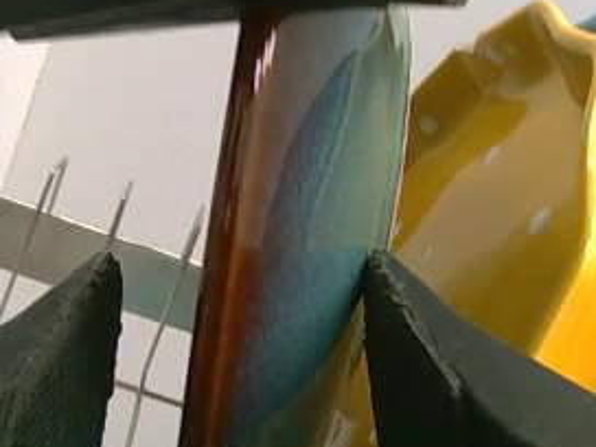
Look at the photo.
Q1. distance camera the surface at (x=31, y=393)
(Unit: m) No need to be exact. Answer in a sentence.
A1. Relative to the camera, the surface at (x=31, y=393) sits at a depth of 0.09m.

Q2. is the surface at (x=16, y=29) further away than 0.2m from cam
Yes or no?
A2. no

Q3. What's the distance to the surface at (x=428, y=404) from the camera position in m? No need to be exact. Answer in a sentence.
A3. Relative to the camera, the surface at (x=428, y=404) sits at a depth of 0.09m.

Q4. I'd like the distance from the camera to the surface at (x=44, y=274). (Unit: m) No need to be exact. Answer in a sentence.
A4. The camera sees the surface at (x=44, y=274) at a depth of 0.34m.

